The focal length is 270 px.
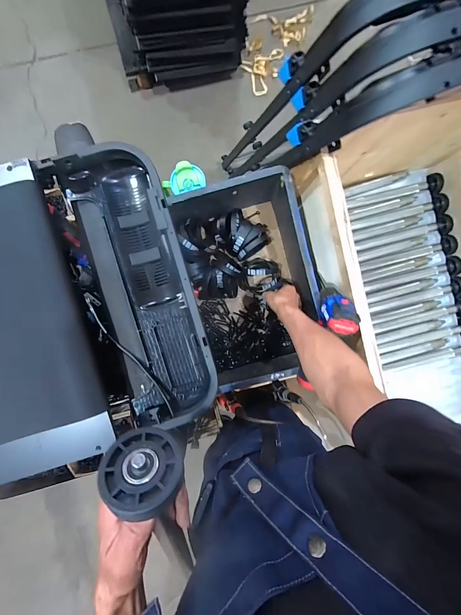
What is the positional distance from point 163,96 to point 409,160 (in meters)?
1.124

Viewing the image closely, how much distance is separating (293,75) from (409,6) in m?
0.214

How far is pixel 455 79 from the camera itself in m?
0.400

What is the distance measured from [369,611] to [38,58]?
2068 millimetres

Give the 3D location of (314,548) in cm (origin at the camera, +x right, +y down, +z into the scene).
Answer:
(6.4, 18.6, 20.6)

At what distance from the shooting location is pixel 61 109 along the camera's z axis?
1.371 meters

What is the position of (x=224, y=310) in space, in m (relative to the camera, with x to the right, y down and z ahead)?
(-0.021, 0.012, 0.803)

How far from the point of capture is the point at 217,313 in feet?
2.660

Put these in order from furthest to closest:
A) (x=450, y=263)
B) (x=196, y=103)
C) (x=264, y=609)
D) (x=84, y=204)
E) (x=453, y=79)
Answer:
(x=196, y=103) → (x=450, y=263) → (x=84, y=204) → (x=453, y=79) → (x=264, y=609)

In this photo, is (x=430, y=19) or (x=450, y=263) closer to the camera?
(x=430, y=19)

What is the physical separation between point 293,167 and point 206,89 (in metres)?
0.908

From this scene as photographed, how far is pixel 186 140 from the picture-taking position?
4.626 ft

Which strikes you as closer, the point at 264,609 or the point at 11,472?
the point at 264,609

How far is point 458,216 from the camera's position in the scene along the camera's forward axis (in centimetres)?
97.3

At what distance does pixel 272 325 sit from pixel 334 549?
1.953ft

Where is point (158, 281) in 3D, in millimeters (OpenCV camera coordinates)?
(-135, -46, 502)

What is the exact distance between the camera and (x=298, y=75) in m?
0.570

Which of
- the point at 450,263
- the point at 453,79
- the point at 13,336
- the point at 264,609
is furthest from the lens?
the point at 13,336

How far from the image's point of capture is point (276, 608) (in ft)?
0.607

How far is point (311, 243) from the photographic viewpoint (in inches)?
29.13

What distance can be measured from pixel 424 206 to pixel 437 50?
0.657m

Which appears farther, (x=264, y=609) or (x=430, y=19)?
(x=430, y=19)

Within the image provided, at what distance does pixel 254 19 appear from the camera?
4.545ft
